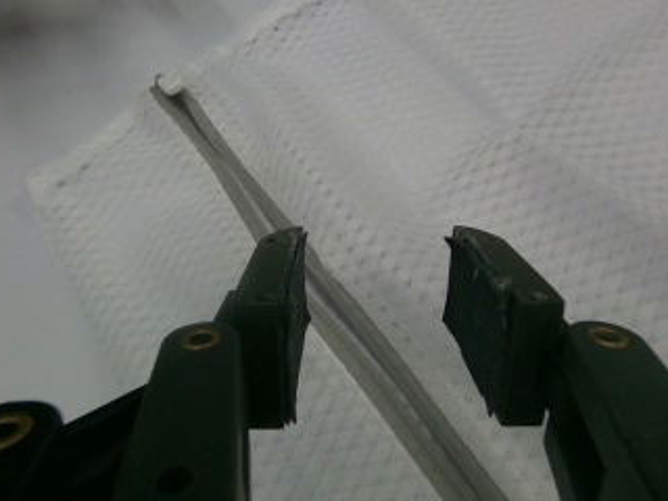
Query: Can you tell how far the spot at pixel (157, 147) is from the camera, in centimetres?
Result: 22.4 centimetres
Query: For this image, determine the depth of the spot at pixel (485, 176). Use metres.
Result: 0.181 metres
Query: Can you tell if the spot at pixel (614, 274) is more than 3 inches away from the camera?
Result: yes
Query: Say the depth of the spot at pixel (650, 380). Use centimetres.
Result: 5.8 centimetres
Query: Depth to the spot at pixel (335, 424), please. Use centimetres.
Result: 15.4 centimetres
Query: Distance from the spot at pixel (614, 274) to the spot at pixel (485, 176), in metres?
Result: 0.060 metres
